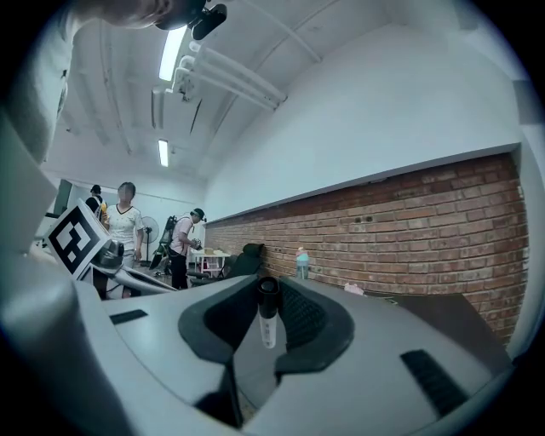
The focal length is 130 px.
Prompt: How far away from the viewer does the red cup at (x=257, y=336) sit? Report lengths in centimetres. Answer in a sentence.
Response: I can't find the red cup in this picture.

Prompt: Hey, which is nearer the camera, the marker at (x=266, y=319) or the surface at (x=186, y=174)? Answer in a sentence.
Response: Between the surface at (x=186, y=174) and the marker at (x=266, y=319), the nearer to the camera turns out to be the marker at (x=266, y=319).

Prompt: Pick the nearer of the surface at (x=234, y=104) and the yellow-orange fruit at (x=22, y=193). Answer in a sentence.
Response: I don't see any yellow-orange fruit in this image.

